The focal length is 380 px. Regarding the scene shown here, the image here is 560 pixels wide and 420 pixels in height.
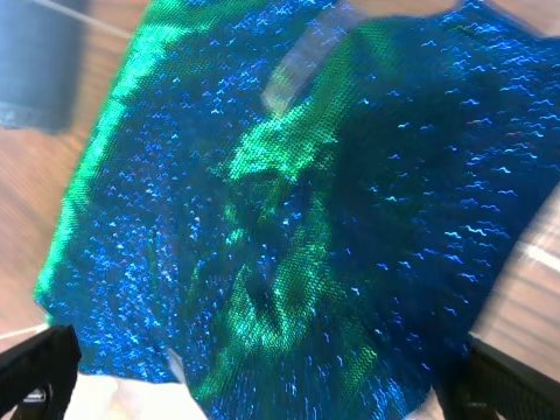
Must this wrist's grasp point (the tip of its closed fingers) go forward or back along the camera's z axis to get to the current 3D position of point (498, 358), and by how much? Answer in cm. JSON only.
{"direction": "back", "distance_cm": 1.9}

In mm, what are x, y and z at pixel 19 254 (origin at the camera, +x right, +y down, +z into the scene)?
(-194, 34, 267)

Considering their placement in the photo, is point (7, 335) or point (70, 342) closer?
point (70, 342)

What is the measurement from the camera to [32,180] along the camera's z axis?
0.259 metres

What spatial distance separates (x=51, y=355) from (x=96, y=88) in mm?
203

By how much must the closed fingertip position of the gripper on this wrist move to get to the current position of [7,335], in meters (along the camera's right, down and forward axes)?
(-0.203, 0.062, 0.181)

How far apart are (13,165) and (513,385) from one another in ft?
1.029

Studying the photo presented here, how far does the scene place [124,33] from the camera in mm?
227

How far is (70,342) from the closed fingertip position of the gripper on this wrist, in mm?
46

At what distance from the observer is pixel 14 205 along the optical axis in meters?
0.266

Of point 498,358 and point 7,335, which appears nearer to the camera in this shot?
point 498,358

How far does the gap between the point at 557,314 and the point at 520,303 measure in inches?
0.51

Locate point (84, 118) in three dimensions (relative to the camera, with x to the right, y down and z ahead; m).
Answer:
(-0.129, -0.061, 0.240)

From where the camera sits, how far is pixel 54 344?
0.268 feet

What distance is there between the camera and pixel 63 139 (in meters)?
0.247

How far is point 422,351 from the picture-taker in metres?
0.103

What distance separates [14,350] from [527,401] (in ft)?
0.310

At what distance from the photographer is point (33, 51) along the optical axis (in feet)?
0.726

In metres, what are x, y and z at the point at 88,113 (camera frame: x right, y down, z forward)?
(-0.126, -0.063, 0.239)

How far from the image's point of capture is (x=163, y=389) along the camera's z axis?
0.229m

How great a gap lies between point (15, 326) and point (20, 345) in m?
0.254

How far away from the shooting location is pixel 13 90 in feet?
0.722

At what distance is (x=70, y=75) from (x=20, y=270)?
0.148 meters
